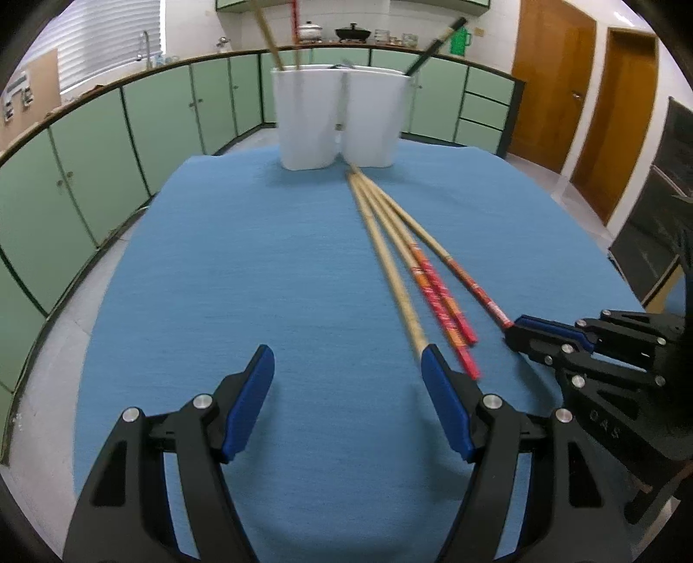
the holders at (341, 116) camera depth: 250mm
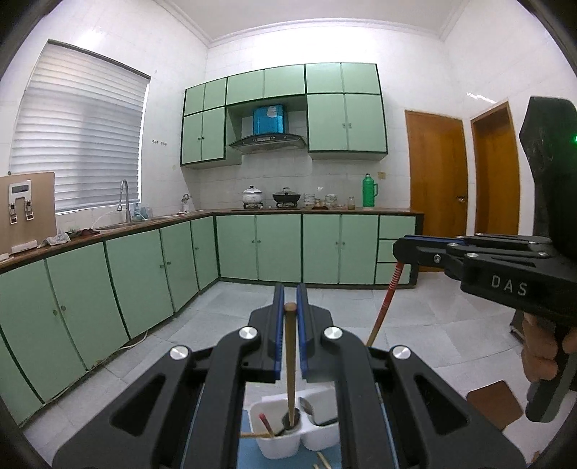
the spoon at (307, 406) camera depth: 260mm
